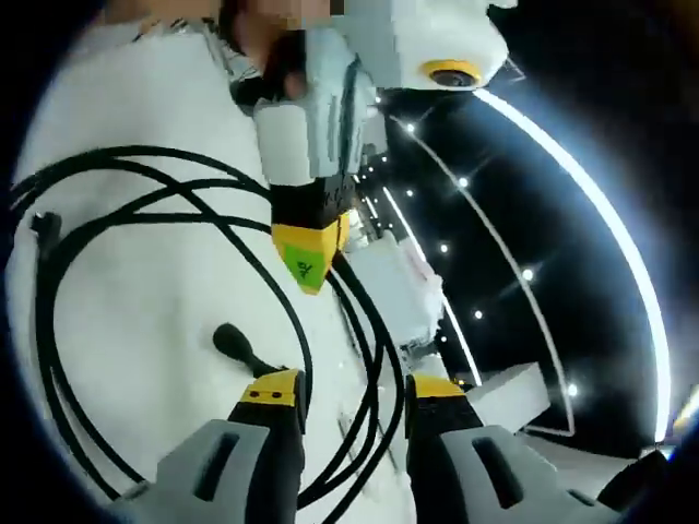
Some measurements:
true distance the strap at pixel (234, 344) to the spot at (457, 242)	455 cm
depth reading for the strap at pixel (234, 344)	12 cm
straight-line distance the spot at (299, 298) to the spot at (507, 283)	365 cm
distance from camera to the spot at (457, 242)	421 cm
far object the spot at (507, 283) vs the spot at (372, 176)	the spot at (372, 176)
